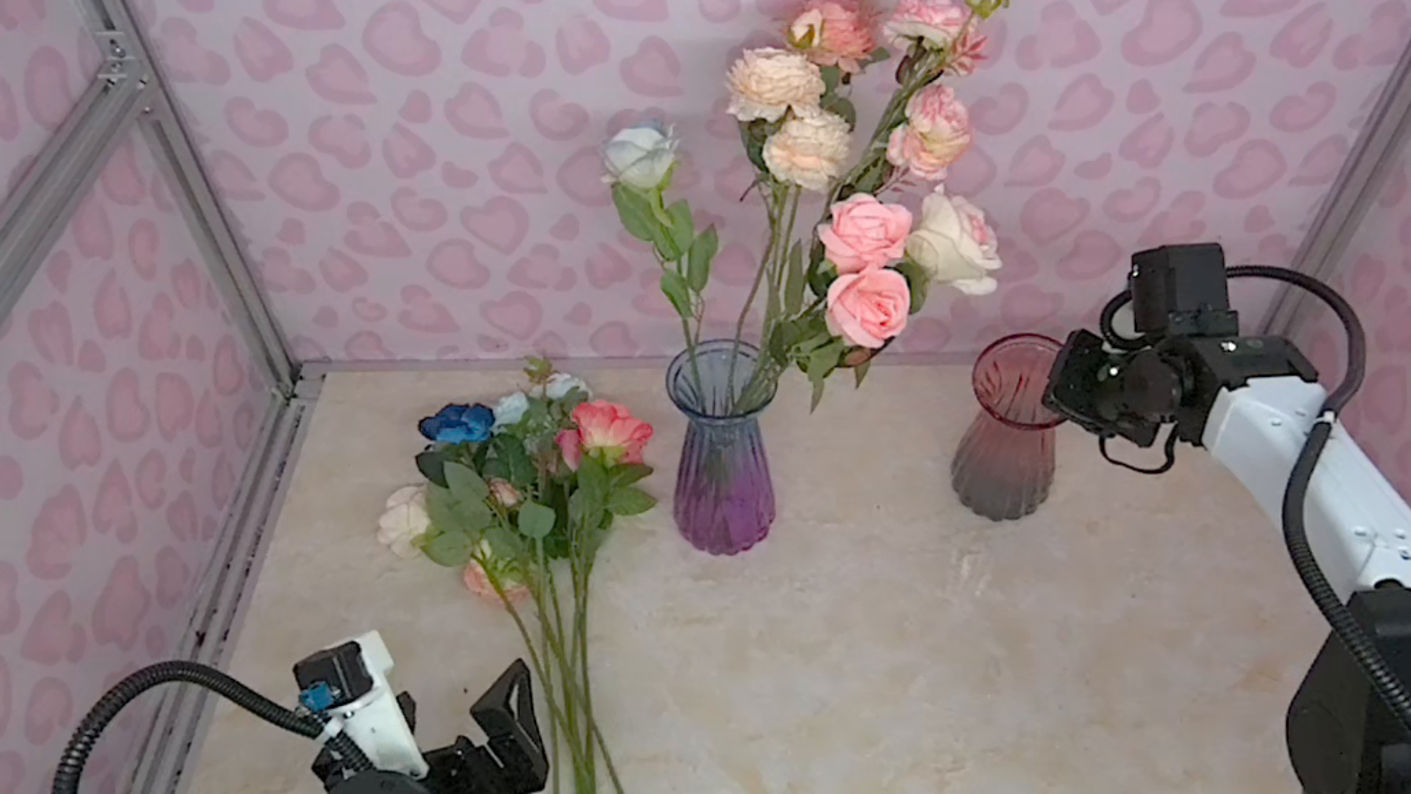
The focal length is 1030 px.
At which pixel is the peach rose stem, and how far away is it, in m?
(779, 102), 0.786 m
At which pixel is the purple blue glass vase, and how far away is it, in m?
(725, 385), 0.961 m
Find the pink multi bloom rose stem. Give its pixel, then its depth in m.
(926, 130), 0.767 m
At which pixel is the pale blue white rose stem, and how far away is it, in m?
(640, 163), 0.849 m
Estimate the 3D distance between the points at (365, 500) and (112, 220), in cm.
36.2
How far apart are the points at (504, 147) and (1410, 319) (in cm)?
92.5
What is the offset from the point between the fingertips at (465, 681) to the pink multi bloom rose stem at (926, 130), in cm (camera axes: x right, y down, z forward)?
33.0, -39.9, 5.5
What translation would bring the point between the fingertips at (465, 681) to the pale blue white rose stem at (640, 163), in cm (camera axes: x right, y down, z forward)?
11.0, -39.7, 13.8
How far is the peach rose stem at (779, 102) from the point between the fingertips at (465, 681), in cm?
48.5
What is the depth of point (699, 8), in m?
0.95
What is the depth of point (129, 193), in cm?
98.5
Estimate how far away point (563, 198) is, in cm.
110.0
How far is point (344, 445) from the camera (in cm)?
118.1
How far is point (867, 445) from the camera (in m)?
1.17
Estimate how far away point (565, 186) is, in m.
1.09
